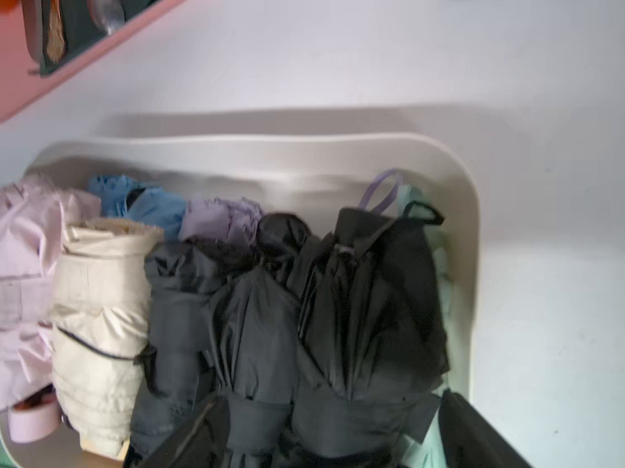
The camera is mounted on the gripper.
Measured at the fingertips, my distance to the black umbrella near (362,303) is 5.6 centimetres.
